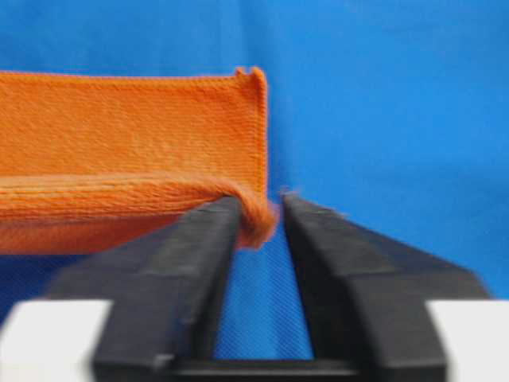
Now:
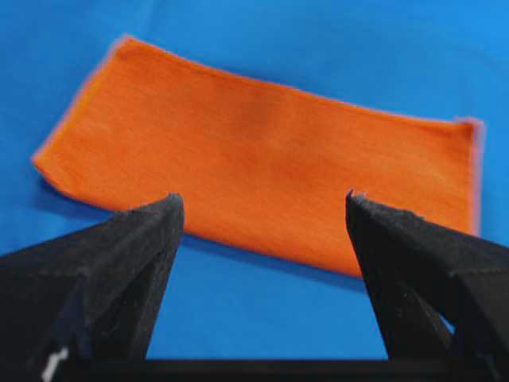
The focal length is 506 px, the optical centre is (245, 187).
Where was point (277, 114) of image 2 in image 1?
out of view
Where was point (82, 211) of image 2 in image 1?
out of view
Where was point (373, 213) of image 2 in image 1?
on the gripper
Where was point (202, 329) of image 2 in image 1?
out of view
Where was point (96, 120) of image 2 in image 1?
out of view
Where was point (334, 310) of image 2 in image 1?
out of view
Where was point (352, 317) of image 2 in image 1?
out of view
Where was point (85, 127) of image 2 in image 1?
out of view
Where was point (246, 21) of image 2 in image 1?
out of view
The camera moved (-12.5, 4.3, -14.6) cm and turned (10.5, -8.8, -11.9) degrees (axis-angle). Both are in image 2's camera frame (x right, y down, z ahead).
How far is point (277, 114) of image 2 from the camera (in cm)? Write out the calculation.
Match in image 1: out of view, so can't triangulate
Estimated depth ≈ 38.8 cm
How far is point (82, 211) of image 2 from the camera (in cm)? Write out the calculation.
Match in image 1: out of view, so can't triangulate
Estimated depth ≈ 33.9 cm
